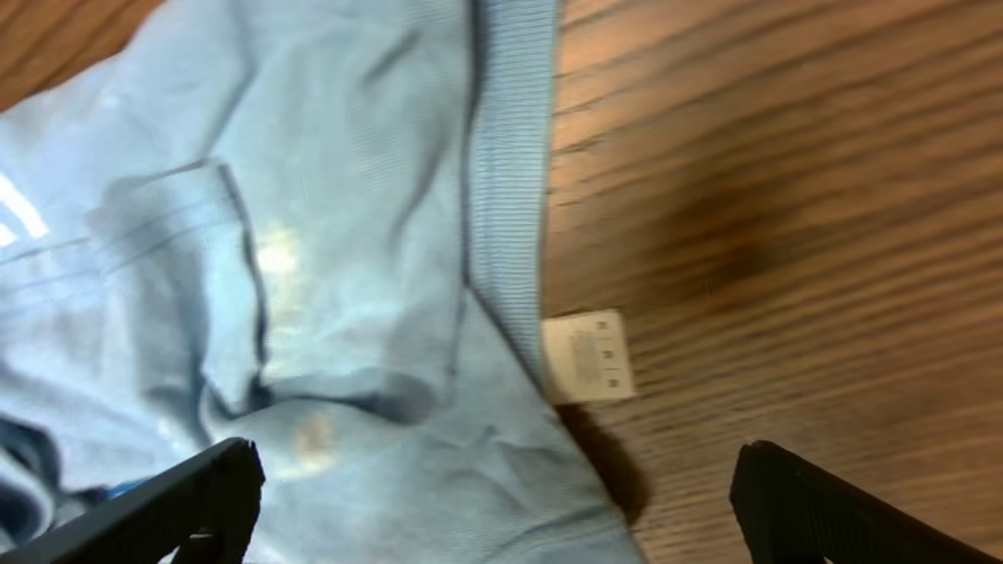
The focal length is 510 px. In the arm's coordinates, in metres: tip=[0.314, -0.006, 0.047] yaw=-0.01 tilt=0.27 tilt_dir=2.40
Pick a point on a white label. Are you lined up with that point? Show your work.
White label: at (583, 337)
Going straight down, the gripper lands at: (535, 357)
Offset right in the image ≈ 0.013 m
Offset up in the image ≈ 0.006 m
Image right, in the arm's axes = (cos(yaw), sin(yaw)) = (cos(-0.01), sin(-0.01)) = (1.000, -0.010)
Image up, in the arm's axes = (-sin(yaw), cos(yaw)) = (0.010, 1.000)
Move = offset right × image right + offset up × image up = 0.013 × (1.000, -0.010) + 0.006 × (0.010, 1.000) = (0.013, 0.006) m
Target = tip + move = (0.314, -0.006) + (0.013, 0.006) = (0.327, 0.000) m
Distance to move = √(0.013² + 0.006²) = 0.014 m
Lined up (within 0.02 m)? 0.014 < 0.02, so yes
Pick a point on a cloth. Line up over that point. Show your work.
Cloth: at (273, 179)
Going straight down, the gripper lands at: (535, 357)
Offset right in the image ≈ -0.069 m
Offset up in the image ≈ 0.050 m
Image right, in the arm's axes = (cos(yaw), sin(yaw)) = (cos(-0.01), sin(-0.01)) = (1.000, -0.010)
Image up, in the arm's axes = (-sin(yaw), cos(yaw)) = (0.010, 1.000)
Move = offset right × image right + offset up × image up = -0.069 × (1.000, -0.010) + 0.050 × (0.010, 1.000) = (-0.069, 0.051) m
Target = tip + move = (0.314, -0.006) + (-0.069, 0.051) = (0.245, 0.045) m
Distance to move = √((-0.069)² + 0.051²) = 0.086 m
Lined up before the move (within 0.02 m)? 0.086 ≥ 0.02, so no
